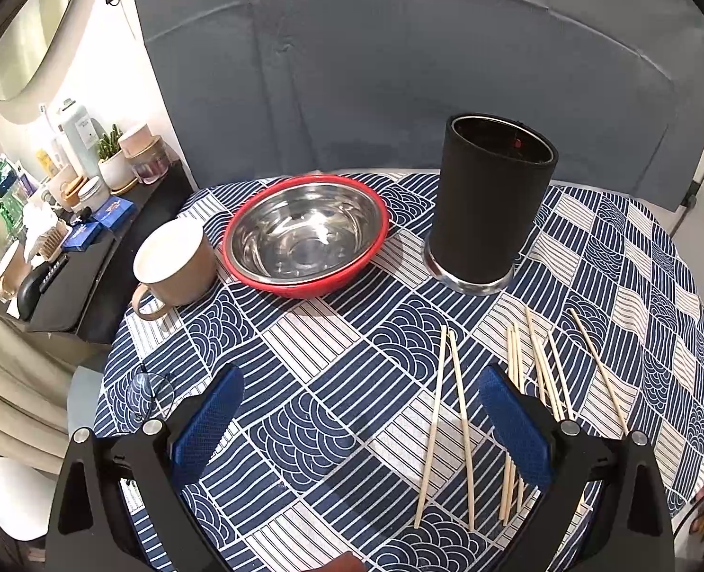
Query: Guess how far the spot at pixel (150,178) is from the lens.
Options: 24 centimeters | 39 centimeters
Result: 39 centimeters
Query: Guess how far the spot at pixel (177,382) is from the lens.
Options: 18 centimeters | 26 centimeters
Result: 26 centimeters
Query: Guess how far the spot at pixel (296,492) is from the lens.
Options: 20 centimeters | 4 centimeters | 9 centimeters
Result: 20 centimeters
Query: Guess how far the spot at pixel (490,357) is from the lens.
Options: 54 centimeters | 26 centimeters | 113 centimeters
Result: 26 centimeters
Query: Guess how far the spot at pixel (599,227) is from the lens.
Options: 36 centimeters | 20 centimeters
Result: 36 centimeters
